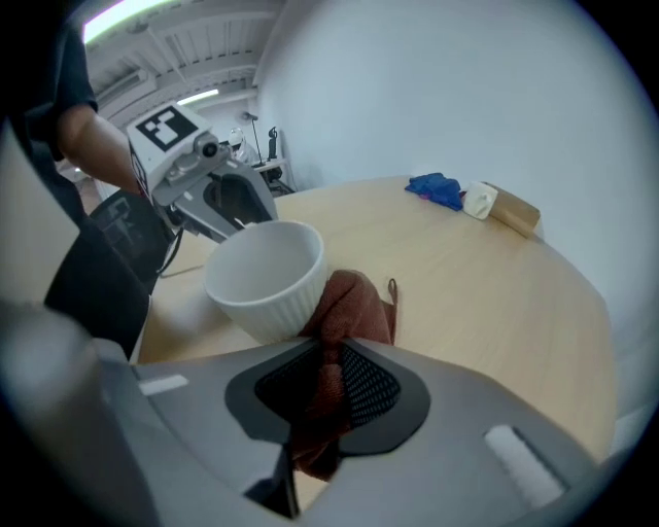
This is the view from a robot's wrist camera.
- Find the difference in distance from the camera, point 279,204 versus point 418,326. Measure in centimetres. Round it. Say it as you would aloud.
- twenty-eight centimetres
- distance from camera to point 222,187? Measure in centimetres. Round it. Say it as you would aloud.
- sixteen centimetres
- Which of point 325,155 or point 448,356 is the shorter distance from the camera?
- point 448,356
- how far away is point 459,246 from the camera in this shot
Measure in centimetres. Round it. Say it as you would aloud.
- twenty-six centimetres
